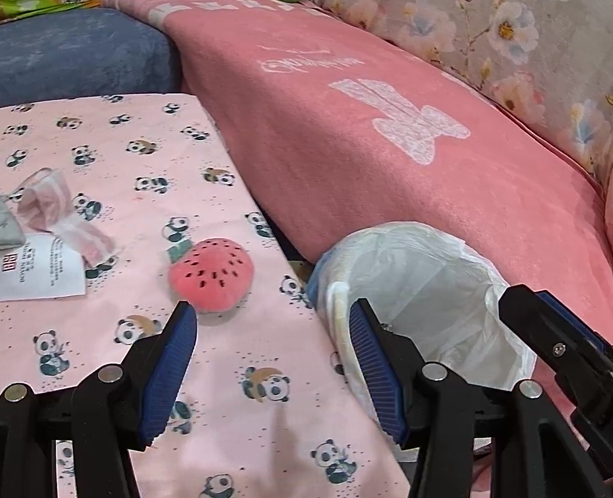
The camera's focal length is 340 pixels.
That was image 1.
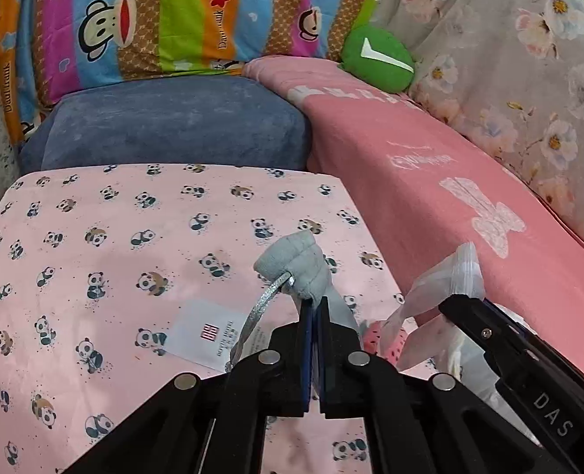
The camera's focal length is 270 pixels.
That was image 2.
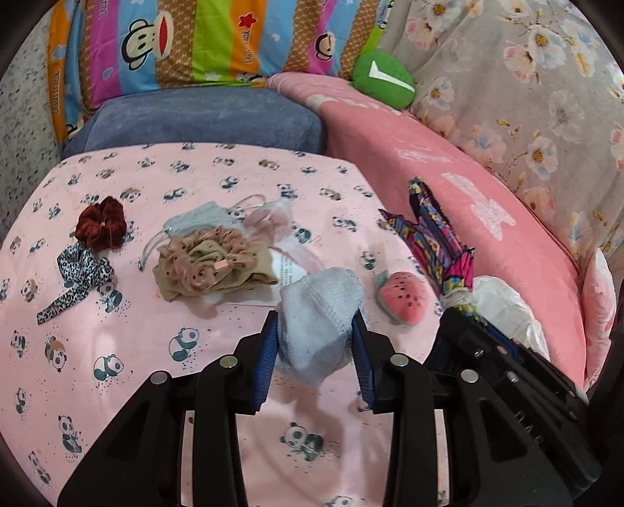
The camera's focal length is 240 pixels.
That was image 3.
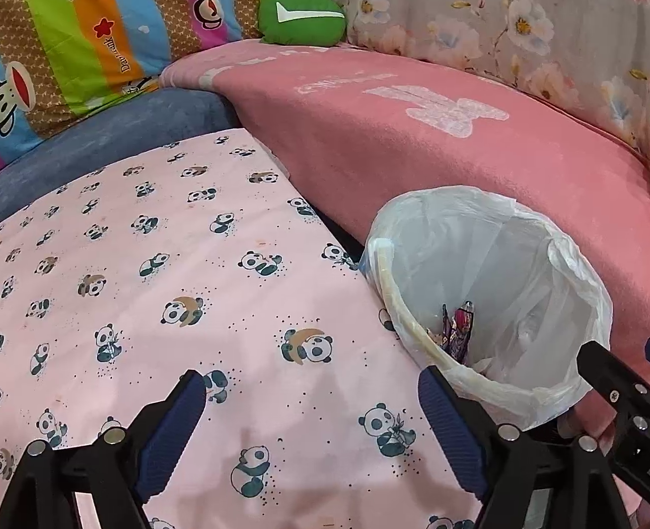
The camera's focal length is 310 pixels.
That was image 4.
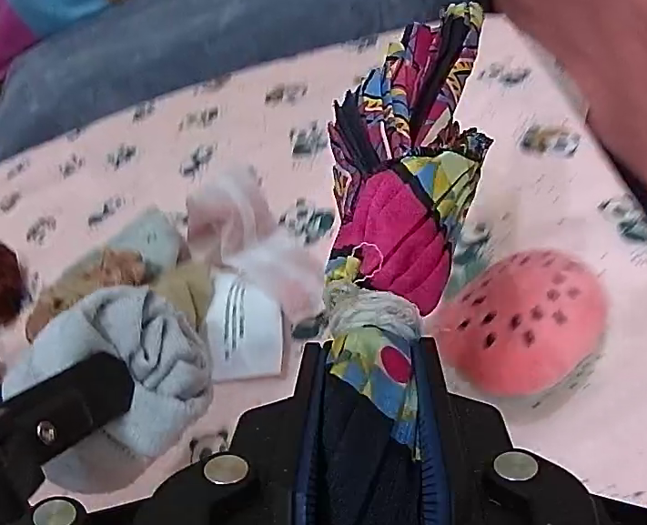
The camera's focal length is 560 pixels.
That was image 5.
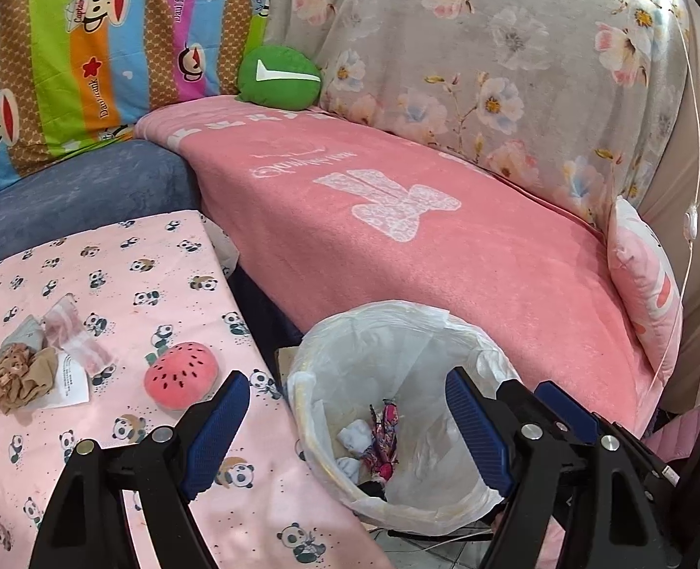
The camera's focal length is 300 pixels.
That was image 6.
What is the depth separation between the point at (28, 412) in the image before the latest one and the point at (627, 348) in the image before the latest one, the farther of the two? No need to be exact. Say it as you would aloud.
Four inches
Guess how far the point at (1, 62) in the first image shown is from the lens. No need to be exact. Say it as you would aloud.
Fifteen inches
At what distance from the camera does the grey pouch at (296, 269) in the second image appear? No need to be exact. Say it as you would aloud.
Five inches
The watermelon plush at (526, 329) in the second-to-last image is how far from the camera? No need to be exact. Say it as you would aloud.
Eight inches
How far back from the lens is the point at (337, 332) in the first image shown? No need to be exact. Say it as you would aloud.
Eleven inches
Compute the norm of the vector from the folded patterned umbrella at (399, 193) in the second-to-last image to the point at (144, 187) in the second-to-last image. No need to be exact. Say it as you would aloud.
Thirteen inches
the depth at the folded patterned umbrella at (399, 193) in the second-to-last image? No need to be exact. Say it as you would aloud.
Five inches
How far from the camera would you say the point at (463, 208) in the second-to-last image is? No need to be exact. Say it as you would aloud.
Five inches
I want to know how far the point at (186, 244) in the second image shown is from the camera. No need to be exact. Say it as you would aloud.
Thirteen inches
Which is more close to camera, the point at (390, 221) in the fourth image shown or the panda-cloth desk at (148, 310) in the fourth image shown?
The panda-cloth desk at (148, 310) in the fourth image shown
